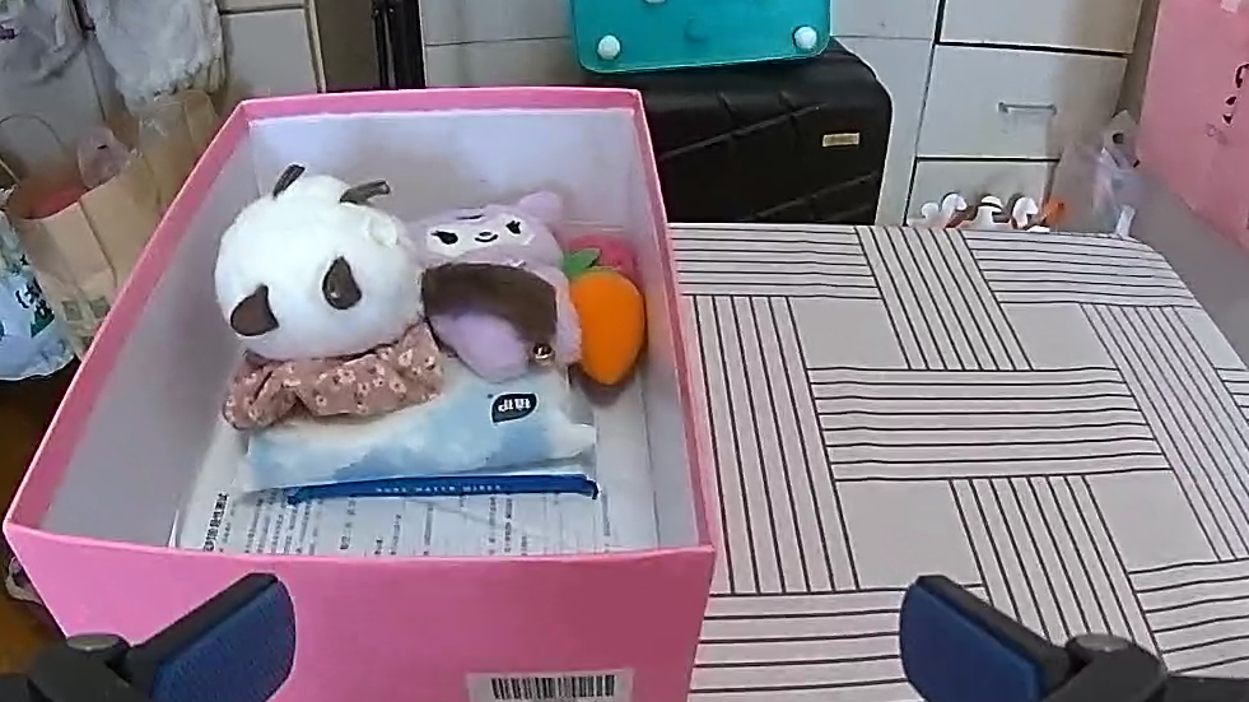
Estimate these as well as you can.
Q: Which way must the white plush @ (316, 229) move to reach the orange plush @ (606, 298), left or right?
A: right
Q: In the picture, would the pink box @ (394, 637) be moved right or left to get to the orange plush @ (606, 298)?
A: right
Q: if the fingers only open to 10 cm, is the white plush @ (316, 229) too wide for them?
A: No
Q: In image coordinates, must the orange plush @ (606, 298) move up or down to reach the pink box @ (394, 637)?
A: down
Q: If someone slid the pink box @ (394, 637) over to the white plush @ (316, 229), would it travel up or down in the frame?
A: up
Q: Using the orange plush @ (606, 298) as the baseline, is the pink box @ (394, 637) farther from the camera or closer to it?
A: closer
